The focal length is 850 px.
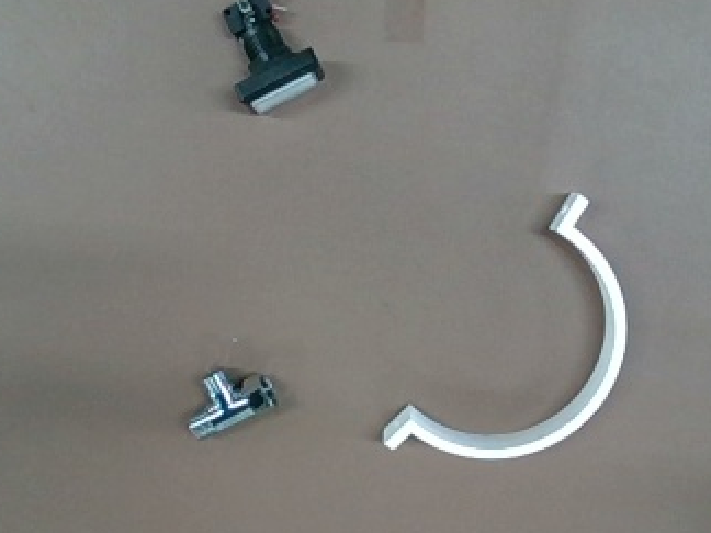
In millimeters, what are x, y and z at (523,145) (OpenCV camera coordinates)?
(101, -72, 527)

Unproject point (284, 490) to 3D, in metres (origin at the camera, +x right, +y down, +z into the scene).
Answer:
(-0.048, 0.149, 0.556)

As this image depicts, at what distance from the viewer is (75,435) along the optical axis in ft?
1.811

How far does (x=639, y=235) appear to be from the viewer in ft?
1.746

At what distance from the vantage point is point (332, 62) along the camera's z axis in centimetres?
52.1

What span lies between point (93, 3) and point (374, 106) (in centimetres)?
17.9

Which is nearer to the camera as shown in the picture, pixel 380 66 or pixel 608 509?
pixel 380 66

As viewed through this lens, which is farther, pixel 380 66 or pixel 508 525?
pixel 508 525

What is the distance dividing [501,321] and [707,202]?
0.143m

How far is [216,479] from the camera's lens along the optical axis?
55.5 centimetres

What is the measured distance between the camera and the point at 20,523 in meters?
0.560

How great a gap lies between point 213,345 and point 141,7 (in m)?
0.210

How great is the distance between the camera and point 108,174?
0.531 meters

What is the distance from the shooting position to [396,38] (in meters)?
0.519

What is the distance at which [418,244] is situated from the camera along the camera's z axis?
535 mm

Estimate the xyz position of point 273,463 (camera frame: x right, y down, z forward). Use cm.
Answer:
(-5.5, 13.1, 55.3)

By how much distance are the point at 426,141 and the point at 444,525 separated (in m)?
0.250

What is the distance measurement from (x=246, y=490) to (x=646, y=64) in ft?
1.195

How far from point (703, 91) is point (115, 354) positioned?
39.7 centimetres

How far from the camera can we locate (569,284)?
1.759ft
